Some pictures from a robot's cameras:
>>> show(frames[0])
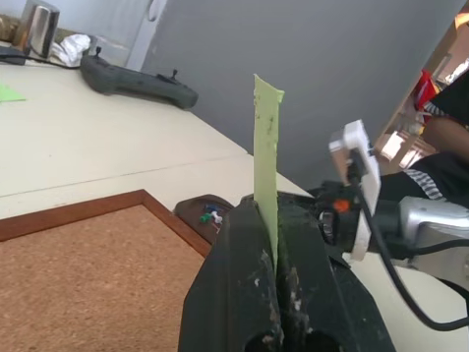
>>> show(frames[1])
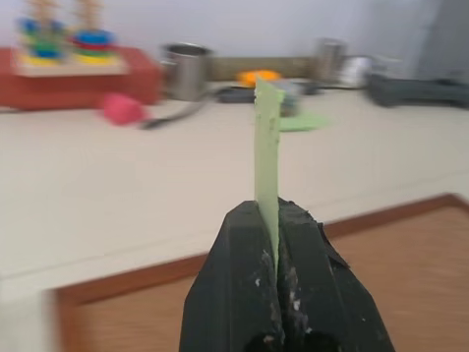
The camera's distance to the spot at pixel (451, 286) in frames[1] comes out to 29 centimeters.
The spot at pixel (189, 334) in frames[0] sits 6 centimeters from the camera.
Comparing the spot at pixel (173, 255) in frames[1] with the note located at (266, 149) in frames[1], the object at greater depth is the spot at pixel (173, 255) in frames[1].
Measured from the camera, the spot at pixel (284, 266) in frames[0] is 7 centimeters away.
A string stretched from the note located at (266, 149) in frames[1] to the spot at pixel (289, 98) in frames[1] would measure 51 centimeters.
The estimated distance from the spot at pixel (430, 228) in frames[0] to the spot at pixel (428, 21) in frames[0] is 84 centimeters.
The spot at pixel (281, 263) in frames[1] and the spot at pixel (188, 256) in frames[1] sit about 23 centimeters from each other.
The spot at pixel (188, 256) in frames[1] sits 29 centimeters from the camera.
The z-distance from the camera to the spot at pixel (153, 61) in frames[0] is 77 centimeters.
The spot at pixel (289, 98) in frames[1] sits 57 centimeters from the camera.
